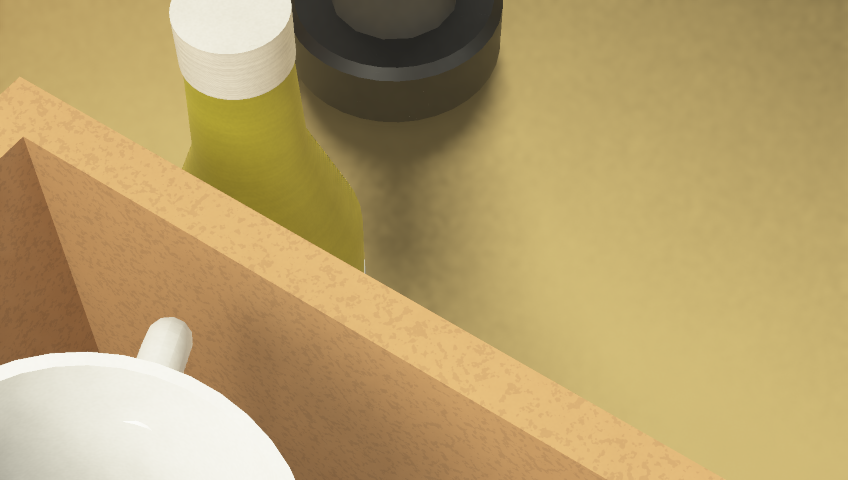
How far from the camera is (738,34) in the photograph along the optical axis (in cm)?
66.4

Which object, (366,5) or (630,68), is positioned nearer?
(366,5)

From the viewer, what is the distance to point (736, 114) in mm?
637

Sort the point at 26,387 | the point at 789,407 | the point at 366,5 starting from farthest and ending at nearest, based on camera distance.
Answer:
1. the point at 366,5
2. the point at 789,407
3. the point at 26,387

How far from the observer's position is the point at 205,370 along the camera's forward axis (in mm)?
390

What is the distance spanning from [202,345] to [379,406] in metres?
0.06

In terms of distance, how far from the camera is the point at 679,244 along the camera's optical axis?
0.60m

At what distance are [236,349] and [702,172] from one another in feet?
1.01

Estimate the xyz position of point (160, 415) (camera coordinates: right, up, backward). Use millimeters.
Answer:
(-51, -34, -278)

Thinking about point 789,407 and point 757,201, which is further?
point 757,201

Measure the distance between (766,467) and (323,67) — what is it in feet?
0.80

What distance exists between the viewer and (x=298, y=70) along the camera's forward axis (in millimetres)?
639

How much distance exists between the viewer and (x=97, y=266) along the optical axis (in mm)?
381

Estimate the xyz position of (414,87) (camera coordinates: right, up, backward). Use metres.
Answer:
(-0.004, 0.064, -0.610)

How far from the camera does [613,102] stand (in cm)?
64.0

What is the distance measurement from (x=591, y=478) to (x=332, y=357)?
69mm

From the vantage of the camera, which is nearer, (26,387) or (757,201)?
(26,387)

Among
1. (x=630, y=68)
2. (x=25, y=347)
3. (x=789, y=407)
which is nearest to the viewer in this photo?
(x=25, y=347)

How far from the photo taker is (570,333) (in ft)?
1.88

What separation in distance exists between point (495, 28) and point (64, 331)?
27.8 cm

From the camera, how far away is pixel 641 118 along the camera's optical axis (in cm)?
63.5

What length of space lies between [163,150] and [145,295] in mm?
256

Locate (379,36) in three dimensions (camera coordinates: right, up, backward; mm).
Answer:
(-19, 86, -613)
